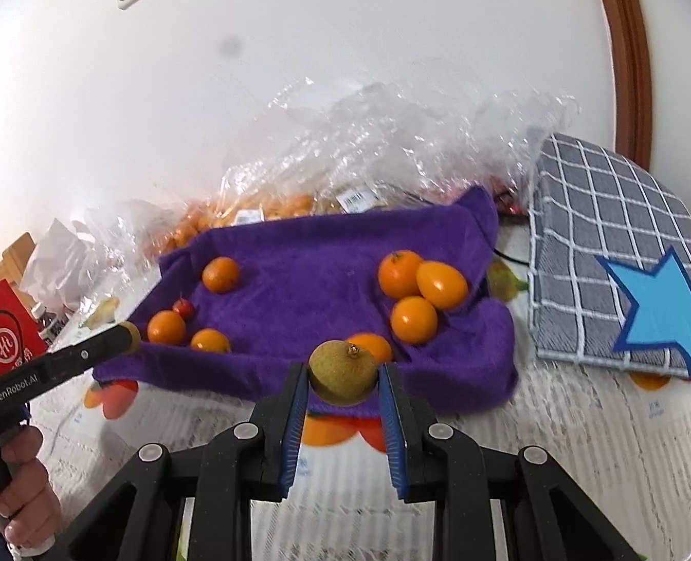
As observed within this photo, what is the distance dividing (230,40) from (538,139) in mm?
457

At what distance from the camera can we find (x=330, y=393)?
0.111 metres

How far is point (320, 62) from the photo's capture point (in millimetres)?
390

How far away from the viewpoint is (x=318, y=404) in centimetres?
19.4

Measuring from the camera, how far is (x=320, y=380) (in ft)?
0.369

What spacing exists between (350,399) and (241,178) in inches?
16.69

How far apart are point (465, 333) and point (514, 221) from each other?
20.8 cm

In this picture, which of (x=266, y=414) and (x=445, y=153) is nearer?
(x=266, y=414)

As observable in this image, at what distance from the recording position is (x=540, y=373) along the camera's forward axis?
0.180 m

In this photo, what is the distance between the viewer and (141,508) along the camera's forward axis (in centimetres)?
4.4

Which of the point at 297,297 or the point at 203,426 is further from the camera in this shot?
the point at 297,297

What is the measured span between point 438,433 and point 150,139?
2.077ft

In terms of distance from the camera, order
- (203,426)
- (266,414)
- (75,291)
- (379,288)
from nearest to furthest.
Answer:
(266,414) < (203,426) < (379,288) < (75,291)

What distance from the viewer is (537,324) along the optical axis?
19.2 cm

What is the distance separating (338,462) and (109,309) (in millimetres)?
391

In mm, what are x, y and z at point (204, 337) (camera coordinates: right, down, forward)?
(-113, 45, 234)

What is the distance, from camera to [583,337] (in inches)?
6.59

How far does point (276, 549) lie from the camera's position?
0.123 m

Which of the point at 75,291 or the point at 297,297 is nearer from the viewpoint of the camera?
the point at 297,297

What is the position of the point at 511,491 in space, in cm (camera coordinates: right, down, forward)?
(4.3, 5.4, 6.0)

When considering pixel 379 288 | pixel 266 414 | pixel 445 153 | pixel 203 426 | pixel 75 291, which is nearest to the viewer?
pixel 266 414

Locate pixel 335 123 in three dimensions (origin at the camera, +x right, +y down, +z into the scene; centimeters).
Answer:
(-1.3, -22.4, 41.1)

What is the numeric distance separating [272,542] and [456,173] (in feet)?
1.249
